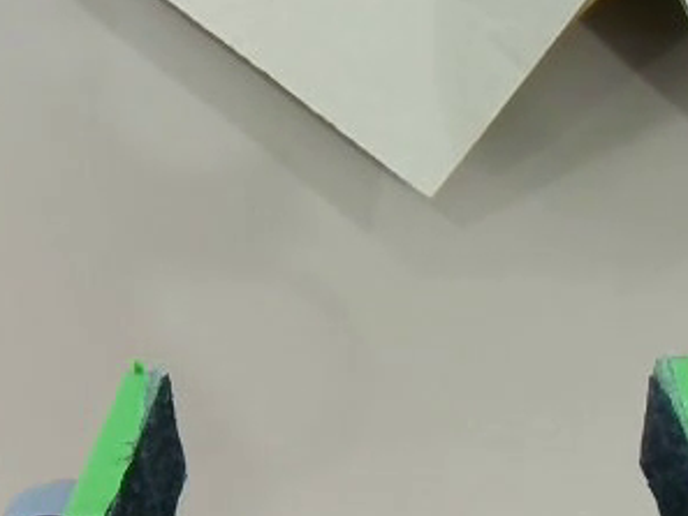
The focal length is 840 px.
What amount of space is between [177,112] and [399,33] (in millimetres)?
115

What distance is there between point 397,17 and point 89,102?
15.4cm

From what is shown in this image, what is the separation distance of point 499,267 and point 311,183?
0.10m

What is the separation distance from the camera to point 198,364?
1.248ft

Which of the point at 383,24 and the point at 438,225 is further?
the point at 438,225

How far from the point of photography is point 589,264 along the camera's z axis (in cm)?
39.3

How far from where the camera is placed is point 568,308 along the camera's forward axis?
391mm

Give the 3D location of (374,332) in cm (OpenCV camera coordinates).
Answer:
(1.4, 3.4, 38.6)

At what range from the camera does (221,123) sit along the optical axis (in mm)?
385

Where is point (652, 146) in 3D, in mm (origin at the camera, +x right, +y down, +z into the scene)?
(153, -53, 397)

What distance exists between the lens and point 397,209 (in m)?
0.39

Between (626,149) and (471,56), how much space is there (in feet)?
0.38

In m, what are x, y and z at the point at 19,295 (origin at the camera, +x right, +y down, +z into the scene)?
(-0.152, 0.020, 0.376)

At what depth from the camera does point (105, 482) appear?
4.35 inches

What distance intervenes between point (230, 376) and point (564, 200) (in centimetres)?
17.7

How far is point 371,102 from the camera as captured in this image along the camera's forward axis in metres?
0.35

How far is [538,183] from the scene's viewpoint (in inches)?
15.46

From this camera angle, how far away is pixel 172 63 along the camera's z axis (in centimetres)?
38.4

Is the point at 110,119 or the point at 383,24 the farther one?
the point at 110,119

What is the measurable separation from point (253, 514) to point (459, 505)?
96 mm

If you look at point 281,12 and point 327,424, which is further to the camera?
point 327,424
